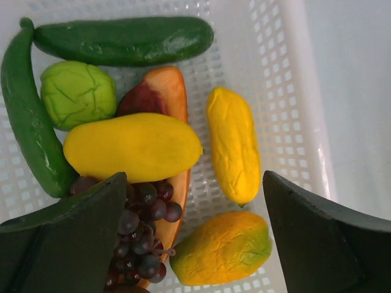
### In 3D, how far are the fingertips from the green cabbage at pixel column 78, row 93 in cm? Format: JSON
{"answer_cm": 13.2}

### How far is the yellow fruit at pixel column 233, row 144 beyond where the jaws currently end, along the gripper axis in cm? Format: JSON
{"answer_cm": 6.9}

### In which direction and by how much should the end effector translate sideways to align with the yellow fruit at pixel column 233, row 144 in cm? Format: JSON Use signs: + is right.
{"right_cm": 3.7}

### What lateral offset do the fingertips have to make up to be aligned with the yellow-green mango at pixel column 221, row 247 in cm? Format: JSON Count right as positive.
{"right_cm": 2.3}

